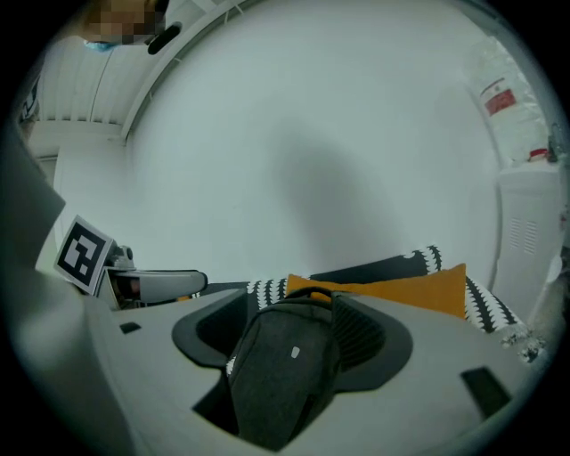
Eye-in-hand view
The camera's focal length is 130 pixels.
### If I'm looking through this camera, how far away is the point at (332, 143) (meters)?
0.410 meters

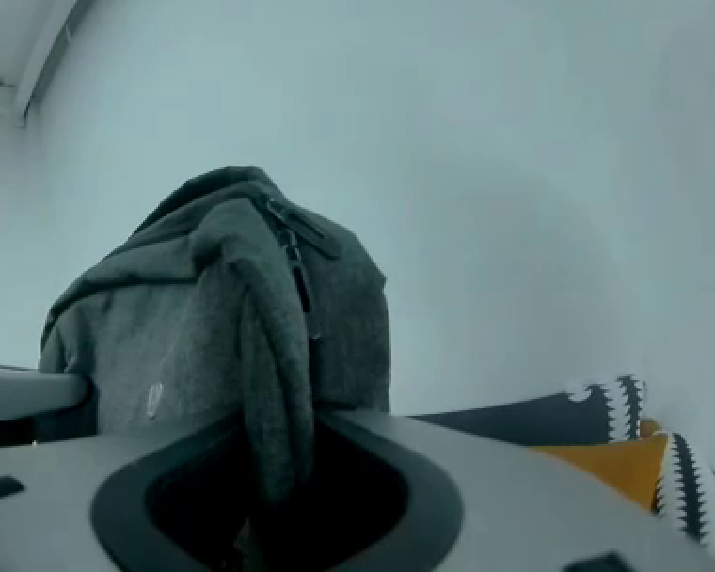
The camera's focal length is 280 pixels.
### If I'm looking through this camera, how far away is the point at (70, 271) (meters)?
0.986 meters

